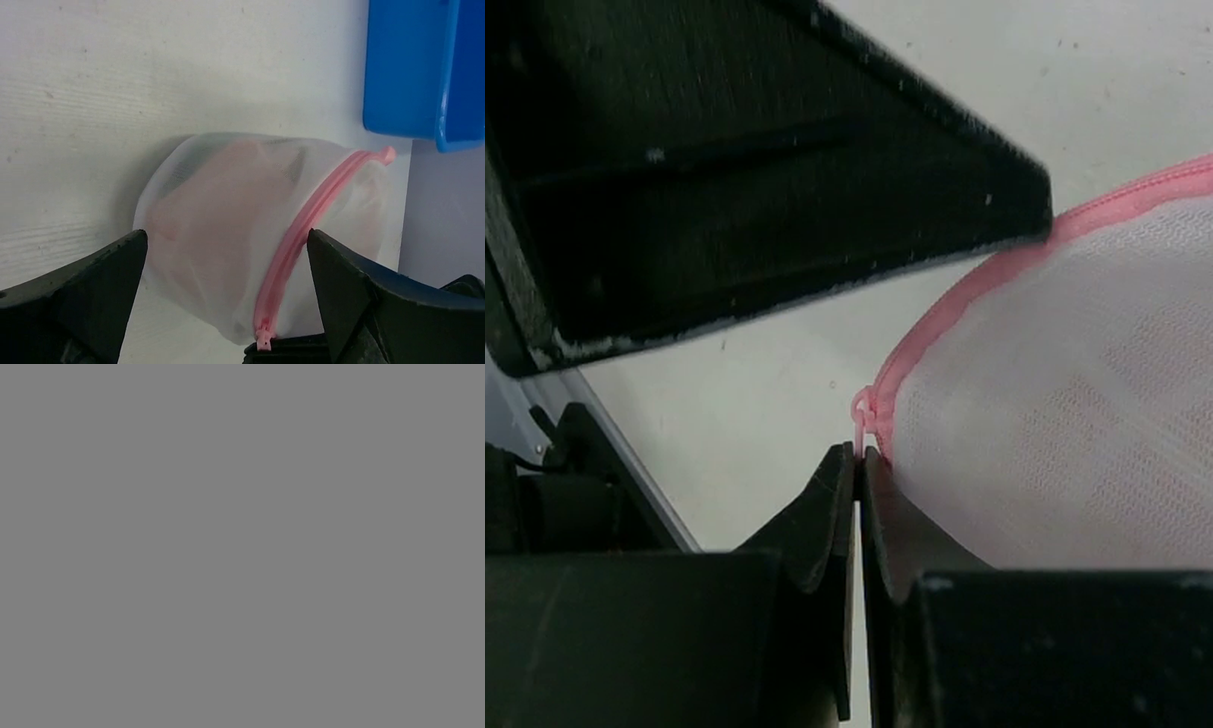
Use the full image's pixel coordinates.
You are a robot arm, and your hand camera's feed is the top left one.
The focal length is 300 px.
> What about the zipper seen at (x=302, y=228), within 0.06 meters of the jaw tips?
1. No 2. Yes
2.
